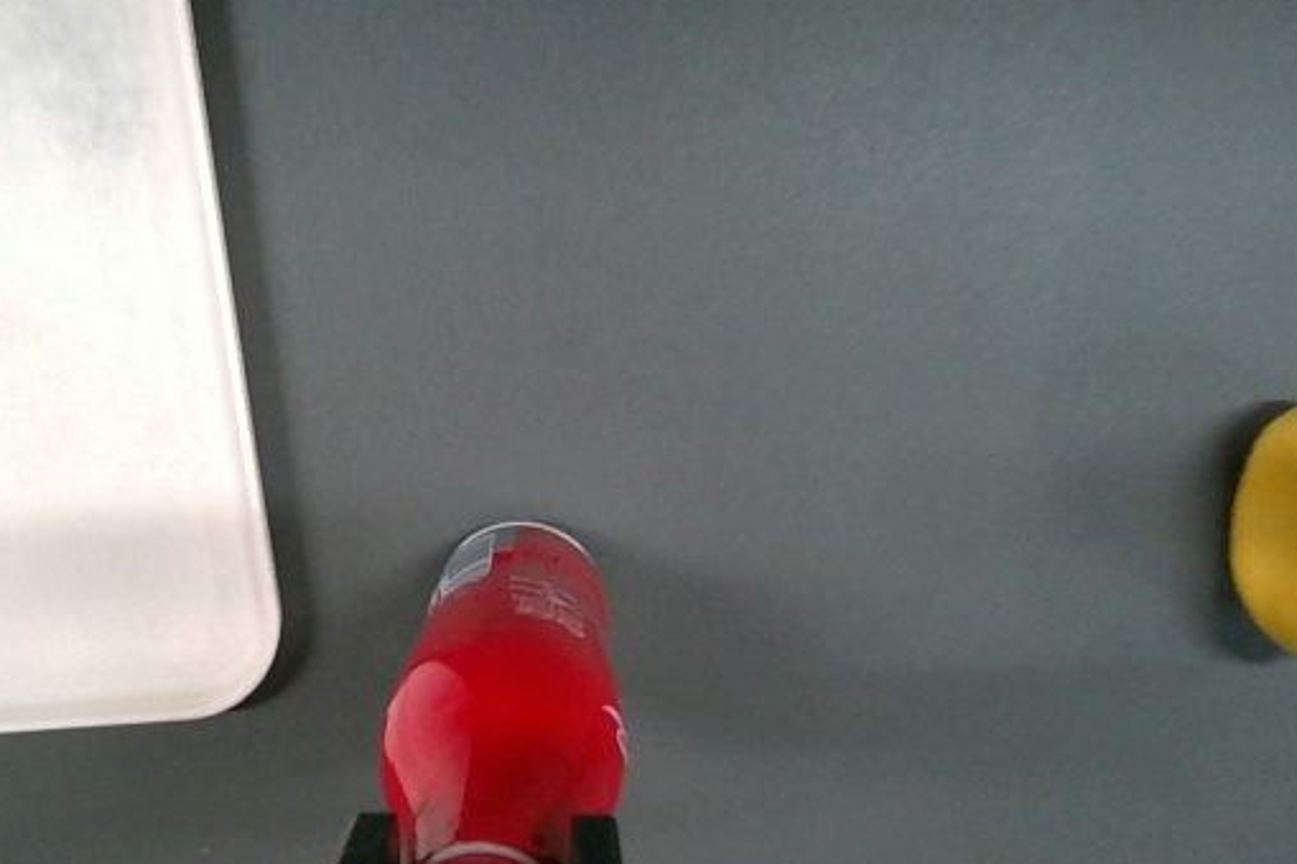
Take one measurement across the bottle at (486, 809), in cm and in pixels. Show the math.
Real size ≈ 3.9 cm
Opposite edges: (391, 809), (612, 809)
Size in pixels = 612 − 391 = 221 px
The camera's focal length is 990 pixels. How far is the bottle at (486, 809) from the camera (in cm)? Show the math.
Depth = focal length × real size / size in pixels = 990 × 3.9 / 221 = 17.5 cm
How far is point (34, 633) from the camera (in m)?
0.32
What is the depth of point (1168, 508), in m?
0.30
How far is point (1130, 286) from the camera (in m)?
0.29
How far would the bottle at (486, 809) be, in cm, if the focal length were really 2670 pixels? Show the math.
Depth = focal length × real size / size in pixels = 2670 × 3.9 / 221 = 47.1 cm
